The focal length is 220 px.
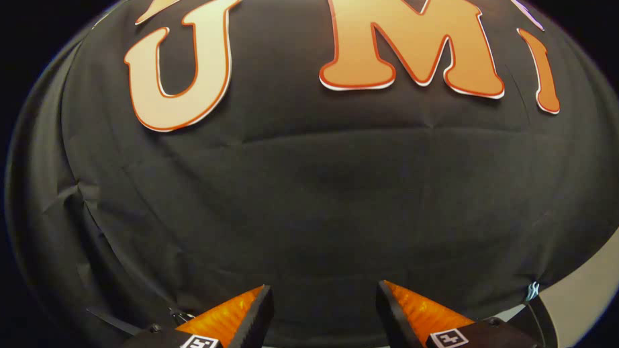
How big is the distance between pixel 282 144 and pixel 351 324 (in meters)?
0.664

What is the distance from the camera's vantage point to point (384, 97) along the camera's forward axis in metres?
0.331

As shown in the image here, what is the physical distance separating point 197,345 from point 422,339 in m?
0.097

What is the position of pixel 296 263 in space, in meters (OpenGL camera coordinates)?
(-0.033, -0.239, -0.479)

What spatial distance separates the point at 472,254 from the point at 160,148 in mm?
827

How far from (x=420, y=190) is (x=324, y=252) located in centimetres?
25.8

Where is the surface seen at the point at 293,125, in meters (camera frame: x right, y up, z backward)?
(-0.028, 0.094, -0.362)

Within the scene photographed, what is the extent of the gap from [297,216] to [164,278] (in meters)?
0.564

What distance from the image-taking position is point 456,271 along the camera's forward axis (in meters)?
0.453

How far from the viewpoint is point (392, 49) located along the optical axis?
11.64 inches

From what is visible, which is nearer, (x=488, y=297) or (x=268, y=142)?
(x=268, y=142)

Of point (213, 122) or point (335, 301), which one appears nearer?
point (213, 122)

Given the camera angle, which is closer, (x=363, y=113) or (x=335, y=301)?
(x=363, y=113)

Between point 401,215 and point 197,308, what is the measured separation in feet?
2.612

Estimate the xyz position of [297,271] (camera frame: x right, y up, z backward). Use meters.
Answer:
(-0.033, -0.270, -0.489)

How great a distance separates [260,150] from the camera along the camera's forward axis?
15.12 inches

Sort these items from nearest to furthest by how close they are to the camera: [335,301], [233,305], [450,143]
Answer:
[233,305] → [450,143] → [335,301]

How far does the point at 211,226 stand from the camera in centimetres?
46.7

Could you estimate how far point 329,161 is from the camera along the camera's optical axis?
1.249 feet

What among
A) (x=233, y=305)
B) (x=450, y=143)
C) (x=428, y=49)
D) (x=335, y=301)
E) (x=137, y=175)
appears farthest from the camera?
(x=335, y=301)

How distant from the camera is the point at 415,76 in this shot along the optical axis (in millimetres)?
307

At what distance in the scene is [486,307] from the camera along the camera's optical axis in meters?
0.484

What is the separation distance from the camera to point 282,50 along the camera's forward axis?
1.033ft
